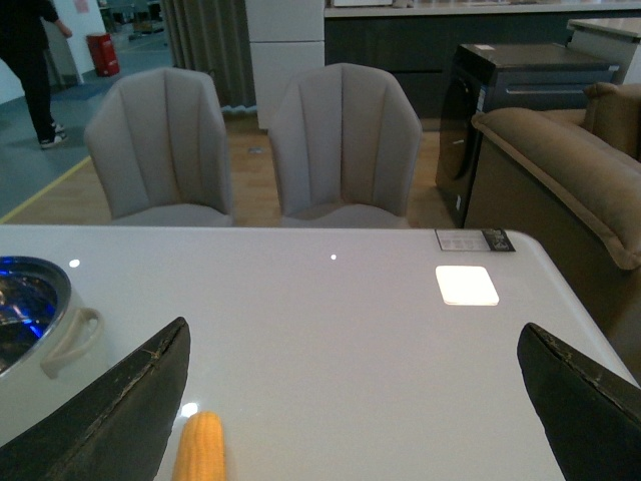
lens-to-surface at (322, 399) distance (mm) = 480
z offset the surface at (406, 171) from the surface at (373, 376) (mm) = 722
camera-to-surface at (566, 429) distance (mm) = 84
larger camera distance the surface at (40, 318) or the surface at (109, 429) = surface at (40, 318)
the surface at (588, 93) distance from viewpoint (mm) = 1512
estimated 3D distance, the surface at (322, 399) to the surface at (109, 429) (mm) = 442
